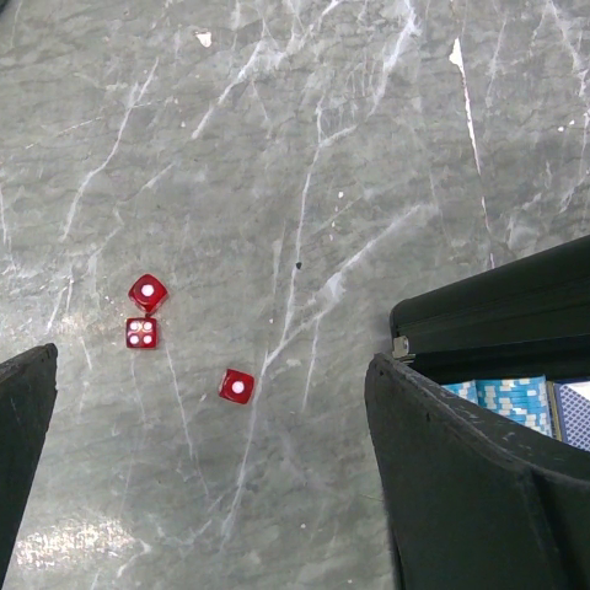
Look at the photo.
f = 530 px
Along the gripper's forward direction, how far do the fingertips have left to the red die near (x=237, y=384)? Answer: roughly 3.0 inches
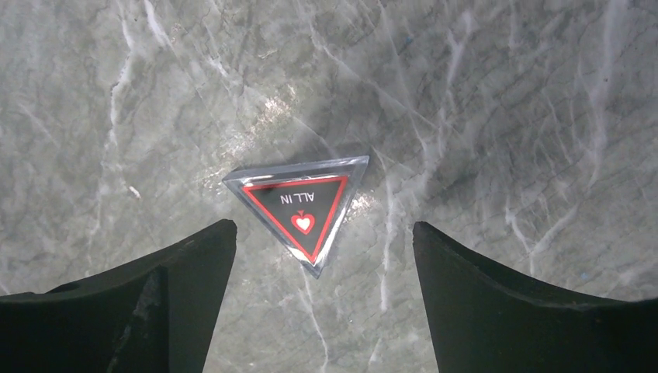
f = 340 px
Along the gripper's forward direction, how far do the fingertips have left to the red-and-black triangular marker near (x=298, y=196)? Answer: roughly 0.7 inches
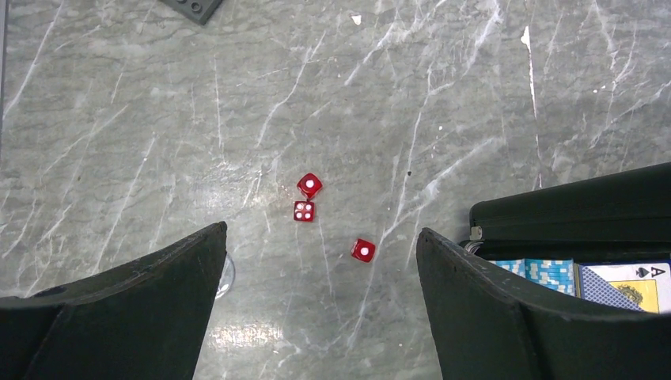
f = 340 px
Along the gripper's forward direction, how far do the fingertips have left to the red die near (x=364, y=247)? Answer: roughly 2.8 inches
